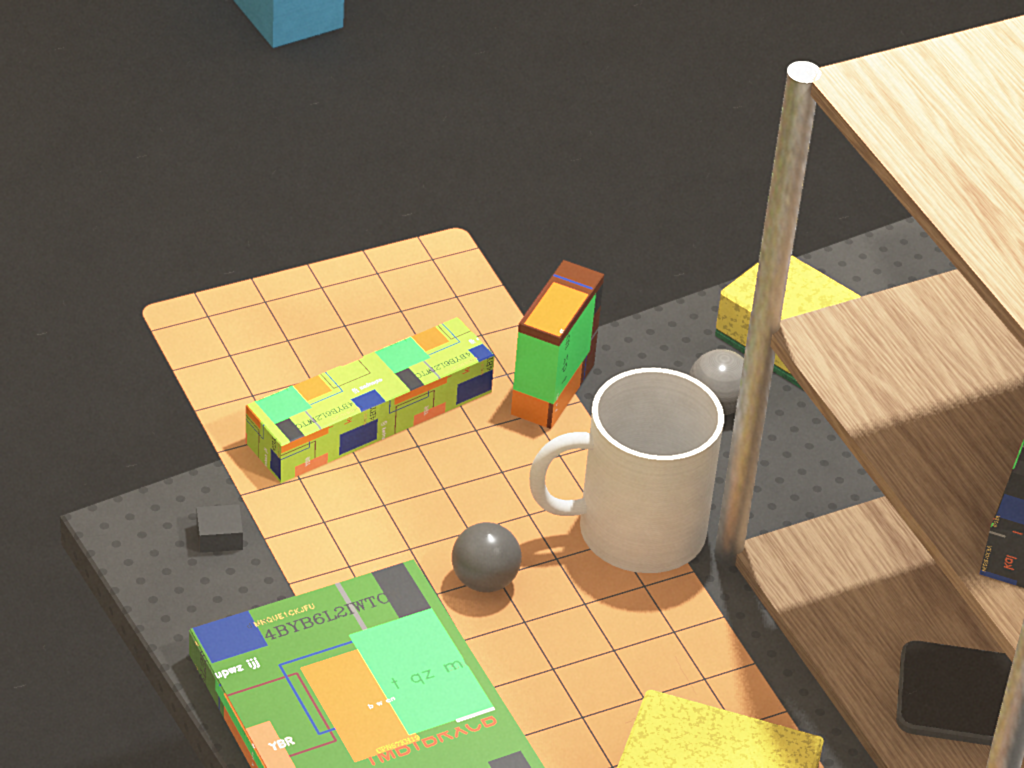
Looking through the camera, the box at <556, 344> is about 2.01 m away.
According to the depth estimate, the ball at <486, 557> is 1.92 m from the camera.
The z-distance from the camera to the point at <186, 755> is 2.71 m.
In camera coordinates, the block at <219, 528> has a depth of 1.96 m.
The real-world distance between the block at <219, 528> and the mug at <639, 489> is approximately 0.26 m.
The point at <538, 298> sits 2.03 m from the camera.
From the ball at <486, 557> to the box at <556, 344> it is 0.16 m.
